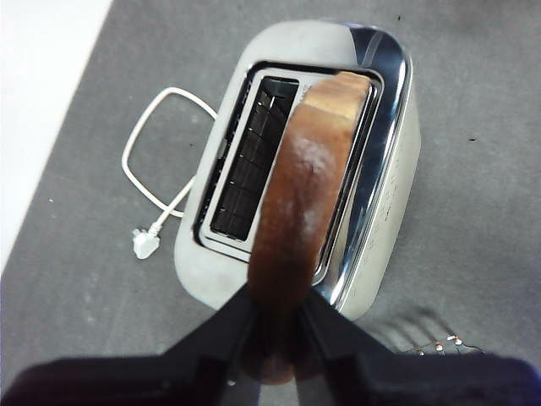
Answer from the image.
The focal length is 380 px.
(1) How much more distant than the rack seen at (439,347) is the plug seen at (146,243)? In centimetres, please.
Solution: around 14.7 cm
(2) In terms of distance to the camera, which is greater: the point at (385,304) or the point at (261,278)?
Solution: the point at (385,304)
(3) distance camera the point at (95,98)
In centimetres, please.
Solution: around 67.3 cm
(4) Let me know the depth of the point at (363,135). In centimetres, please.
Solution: around 28.1 cm
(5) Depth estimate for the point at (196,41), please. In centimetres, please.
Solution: around 61.2 cm
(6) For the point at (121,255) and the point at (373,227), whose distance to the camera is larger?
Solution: the point at (121,255)
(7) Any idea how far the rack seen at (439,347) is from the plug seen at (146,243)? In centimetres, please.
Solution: around 38.9 cm
